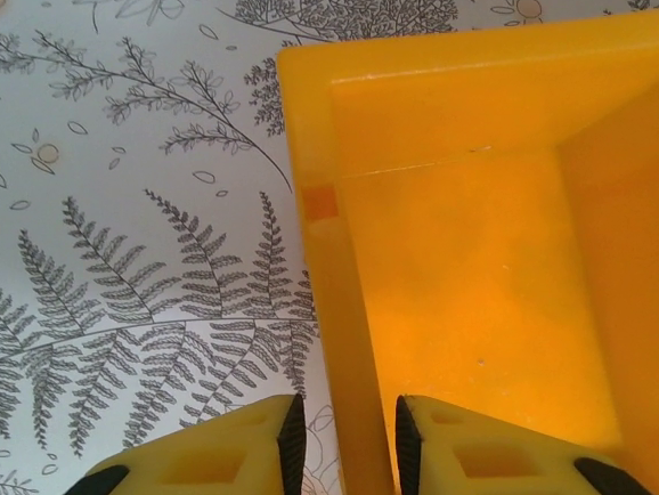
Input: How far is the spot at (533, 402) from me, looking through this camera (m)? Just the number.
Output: 0.166
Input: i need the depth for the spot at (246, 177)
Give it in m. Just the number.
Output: 0.173
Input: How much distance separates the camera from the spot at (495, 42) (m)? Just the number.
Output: 0.099
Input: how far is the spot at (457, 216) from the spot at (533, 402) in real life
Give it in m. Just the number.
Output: 0.077
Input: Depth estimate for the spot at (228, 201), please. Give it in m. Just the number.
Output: 0.171
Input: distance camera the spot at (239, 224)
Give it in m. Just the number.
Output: 0.171
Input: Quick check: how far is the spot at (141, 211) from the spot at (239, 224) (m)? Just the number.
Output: 0.037
